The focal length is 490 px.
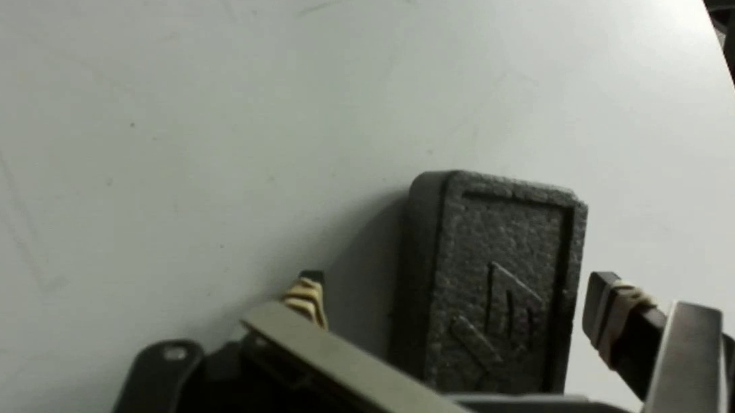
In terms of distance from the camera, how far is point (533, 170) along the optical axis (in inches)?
7.36

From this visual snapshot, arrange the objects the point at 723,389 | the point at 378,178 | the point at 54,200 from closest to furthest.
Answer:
1. the point at 723,389
2. the point at 54,200
3. the point at 378,178

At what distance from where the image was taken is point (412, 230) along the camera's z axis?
16.0 centimetres

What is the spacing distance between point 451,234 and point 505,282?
0.075 ft

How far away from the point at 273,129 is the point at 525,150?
0.09m

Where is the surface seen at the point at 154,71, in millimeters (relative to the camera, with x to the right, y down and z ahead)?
(-65, -41, 151)

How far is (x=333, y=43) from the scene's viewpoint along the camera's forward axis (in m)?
0.17

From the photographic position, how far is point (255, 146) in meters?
0.16

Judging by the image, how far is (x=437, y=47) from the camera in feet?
0.58

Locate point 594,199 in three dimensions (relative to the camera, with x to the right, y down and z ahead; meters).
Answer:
(0.089, -0.003, 0.194)

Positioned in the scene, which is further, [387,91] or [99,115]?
[387,91]

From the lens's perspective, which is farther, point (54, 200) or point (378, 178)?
point (378, 178)

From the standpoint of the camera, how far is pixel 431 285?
142 millimetres

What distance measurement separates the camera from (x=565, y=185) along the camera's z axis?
190 millimetres

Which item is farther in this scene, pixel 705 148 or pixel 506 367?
pixel 705 148

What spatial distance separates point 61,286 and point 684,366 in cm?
16.0

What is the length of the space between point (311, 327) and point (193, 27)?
0.334 ft

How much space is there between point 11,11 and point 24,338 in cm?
9.4

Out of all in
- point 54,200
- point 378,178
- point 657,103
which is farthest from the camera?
point 657,103

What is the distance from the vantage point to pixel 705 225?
0.21m

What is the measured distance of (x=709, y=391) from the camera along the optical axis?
8.7 cm

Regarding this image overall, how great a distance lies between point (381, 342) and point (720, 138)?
166mm

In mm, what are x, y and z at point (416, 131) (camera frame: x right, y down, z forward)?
(17, -26, 174)
